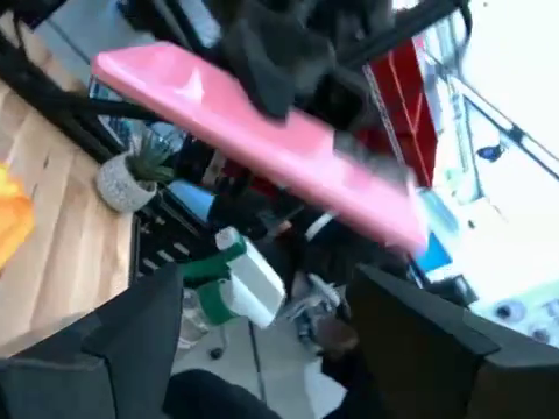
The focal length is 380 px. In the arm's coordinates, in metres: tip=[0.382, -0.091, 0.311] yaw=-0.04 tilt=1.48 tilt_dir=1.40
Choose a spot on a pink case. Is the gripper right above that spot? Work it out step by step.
Pink case: pixel (282, 147)
Spot straight below the gripper: left of the image
Error right in the image: about -0.010 m (as if seen from straight overhead; perspective puts the point's pixel right of the landing spot)
Error up in the image: about 0.066 m
Image right, in the arm's axes = (cos(yaw), sin(yaw)) = (cos(-0.04), sin(-0.04)) = (0.999, -0.040)
Image up, in the arm's axes = (-sin(yaw), cos(yaw)) = (0.040, 0.999)
Move = error right * image right + error up * image up = -0.010 * (0.999, -0.040) + 0.066 * (0.040, 0.999) = (-0.007, 0.066) m
Goal = tip + move = (0.382, -0.091) + (-0.007, 0.066) = (0.375, -0.025) m
Distance to move = sqrt((-0.007)^2 + 0.066^2) = 0.066 m
Lined up (within 0.02 m)? 0.066 >= 0.02, so no
